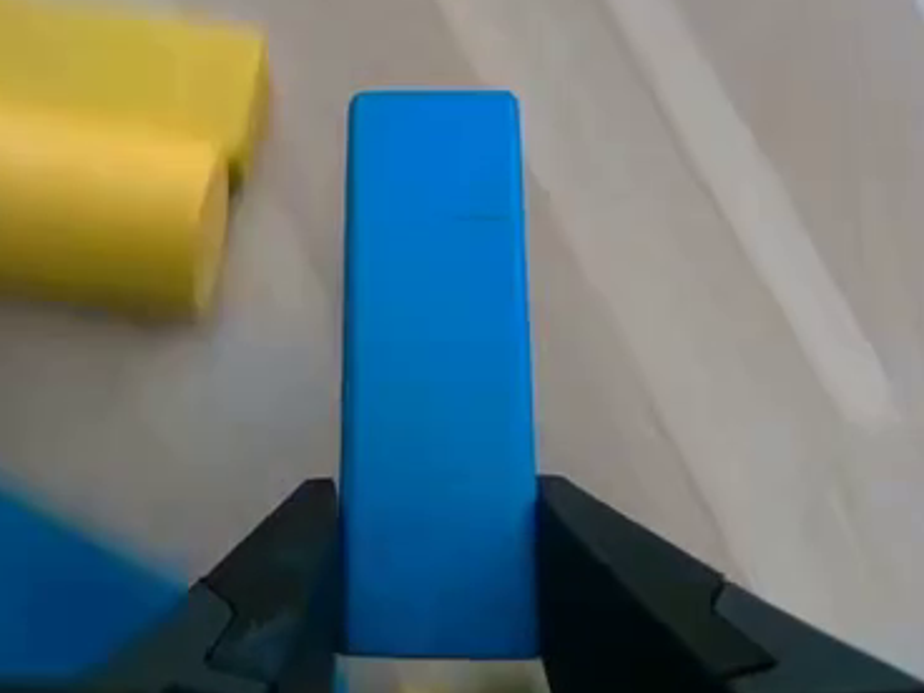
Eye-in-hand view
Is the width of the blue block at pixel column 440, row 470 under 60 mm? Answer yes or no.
yes

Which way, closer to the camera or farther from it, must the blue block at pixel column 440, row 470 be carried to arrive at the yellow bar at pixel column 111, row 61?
farther

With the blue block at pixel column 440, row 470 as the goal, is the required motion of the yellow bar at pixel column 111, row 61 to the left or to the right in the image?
right

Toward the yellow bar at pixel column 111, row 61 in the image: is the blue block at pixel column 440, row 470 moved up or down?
up

